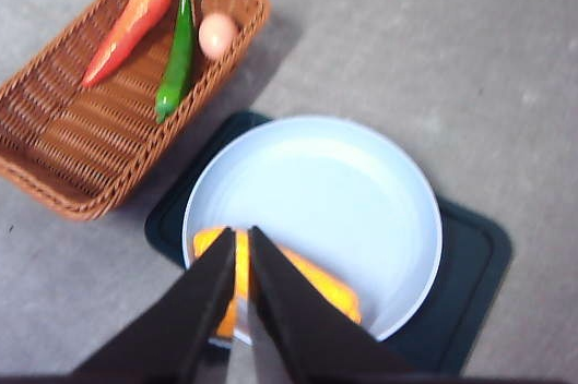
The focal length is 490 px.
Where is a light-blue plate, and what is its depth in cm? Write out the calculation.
Position in the image: (333, 192)
Endpoints: (205, 168), (438, 259)
Span in the image = sqrt((438 - 205)**2 + (259 - 168)**2) = 250 px
Actual span ~ 19.7 cm
Distance = focal length * actual span / span in the image = 490 * 19.7 / 250 = 38.6 cm
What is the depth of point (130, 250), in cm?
43.3
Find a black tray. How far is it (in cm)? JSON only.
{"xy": [438, 337], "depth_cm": 34.9}
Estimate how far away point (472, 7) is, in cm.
53.7
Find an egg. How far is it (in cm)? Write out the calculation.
Position in the image: (216, 31)
Endpoints: (202, 51), (228, 16)
Span in the image = sqrt((228 - 202)**2 + (51 - 16)**2) = 44 px
Actual span ~ 4.7 cm
Distance = focal length * actual span / span in the image = 490 * 4.7 / 44 = 52.3 cm
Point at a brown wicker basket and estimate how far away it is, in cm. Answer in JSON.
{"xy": [75, 146], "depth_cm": 50.0}
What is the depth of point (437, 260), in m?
0.353
